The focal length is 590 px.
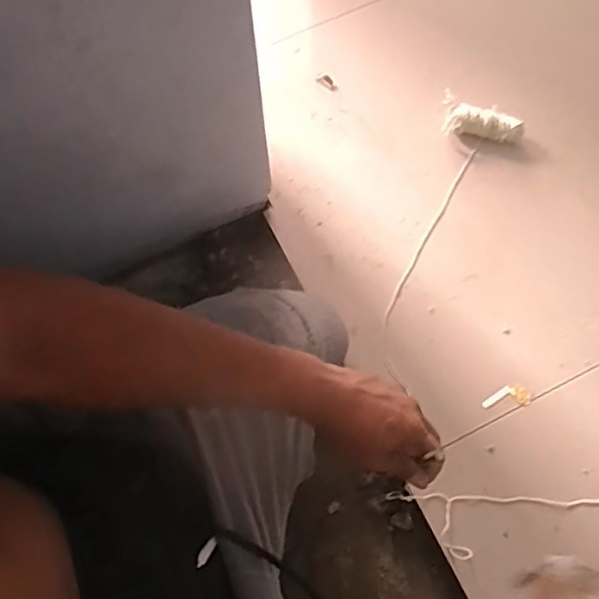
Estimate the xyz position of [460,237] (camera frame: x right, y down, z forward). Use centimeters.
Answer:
(20.3, -7.8, 74.2)

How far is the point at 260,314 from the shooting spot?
1.959 ft

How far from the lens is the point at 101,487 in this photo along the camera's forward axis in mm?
419

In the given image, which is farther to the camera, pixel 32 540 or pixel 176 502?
pixel 176 502

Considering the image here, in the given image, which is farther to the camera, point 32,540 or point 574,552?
point 574,552

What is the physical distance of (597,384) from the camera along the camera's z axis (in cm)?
68.0

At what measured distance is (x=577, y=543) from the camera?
0.616 m

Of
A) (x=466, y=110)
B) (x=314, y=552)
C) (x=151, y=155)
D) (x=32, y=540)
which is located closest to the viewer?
(x=32, y=540)

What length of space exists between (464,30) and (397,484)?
2.051 feet

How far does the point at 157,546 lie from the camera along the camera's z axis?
0.426m

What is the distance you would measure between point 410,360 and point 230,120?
338 millimetres

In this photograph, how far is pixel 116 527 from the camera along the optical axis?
421 mm

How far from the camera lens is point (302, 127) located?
0.792 m

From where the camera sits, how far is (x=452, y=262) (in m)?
0.733

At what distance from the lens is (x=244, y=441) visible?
47.8 centimetres

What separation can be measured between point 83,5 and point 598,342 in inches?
24.96

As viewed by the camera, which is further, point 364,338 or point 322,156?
point 322,156

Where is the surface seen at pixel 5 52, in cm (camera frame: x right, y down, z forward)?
(-20.1, -16.8, 40.1)

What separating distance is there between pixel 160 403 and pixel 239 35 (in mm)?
296

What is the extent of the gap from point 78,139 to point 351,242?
35.6 centimetres

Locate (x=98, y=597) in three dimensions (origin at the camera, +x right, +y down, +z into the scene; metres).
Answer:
(-0.138, 0.205, 0.403)

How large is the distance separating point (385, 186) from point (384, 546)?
0.440 metres

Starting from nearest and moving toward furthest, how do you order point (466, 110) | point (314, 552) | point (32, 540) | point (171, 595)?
point (32, 540) < point (171, 595) < point (314, 552) < point (466, 110)
